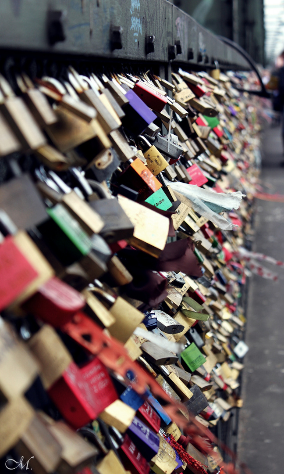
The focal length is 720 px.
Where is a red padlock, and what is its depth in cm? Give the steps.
Position in the image: (55, 303)
Endpoints: (22, 306), (83, 299)
Apparent size = √((83 − 22)² + (306 − 299)²) = 61 px
Physical size ≈ 3.6 cm
Distance = focal length × physical size ÷ apparent size = 720 × 3.6 ÷ 61 = 42.5 cm
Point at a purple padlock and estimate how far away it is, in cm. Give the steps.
Position in the image: (136, 114)
Endpoints: (130, 89), (139, 134)
Apparent size = √((139 − 130)² + (134 − 89)²) = 46 px
Physical size ≈ 3.9 cm
Distance = focal length × physical size ÷ apparent size = 720 × 3.9 ÷ 46 = 61.0 cm
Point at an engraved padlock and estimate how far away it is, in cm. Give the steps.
Position in the image: (152, 156)
Endpoints: (139, 135), (161, 170)
Apparent size = √((161 − 139)² + (170 − 135)²) = 41 px
Physical size ≈ 3.9 cm
Distance = focal length × physical size ÷ apparent size = 720 × 3.9 ÷ 41 = 68.5 cm
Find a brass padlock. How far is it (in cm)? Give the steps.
Position in the image: (120, 314)
Endpoints: (96, 280), (132, 333)
Apparent size = √((132 − 96)² + (333 − 280)²) = 64 px
Physical size ≈ 4.5 cm
Distance = focal length × physical size ÷ apparent size = 720 × 4.5 ÷ 64 = 50.6 cm
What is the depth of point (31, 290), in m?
0.403
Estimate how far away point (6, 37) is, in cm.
43.4
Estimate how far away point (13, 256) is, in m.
0.397
